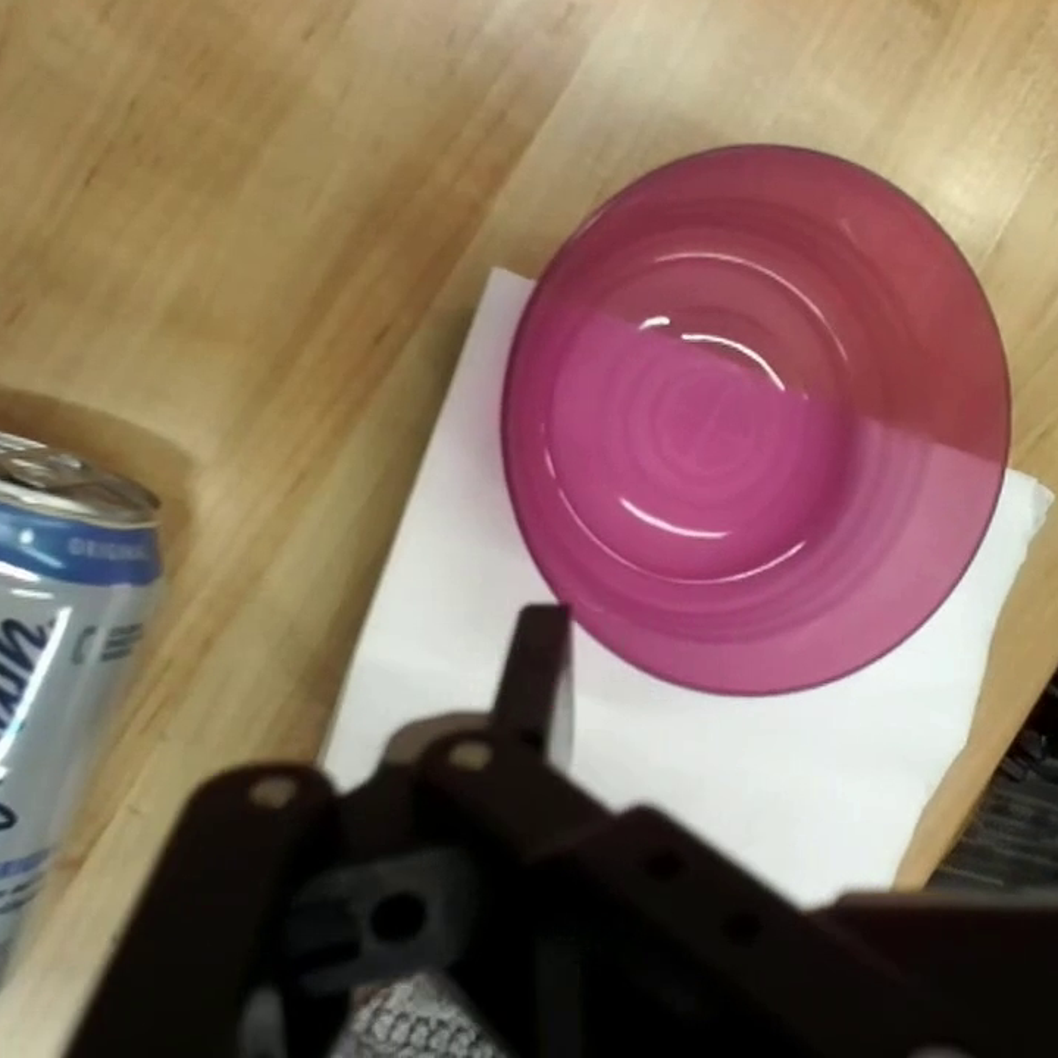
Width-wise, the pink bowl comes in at 0.126 metres.
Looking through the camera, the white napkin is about 0.297 metres away.
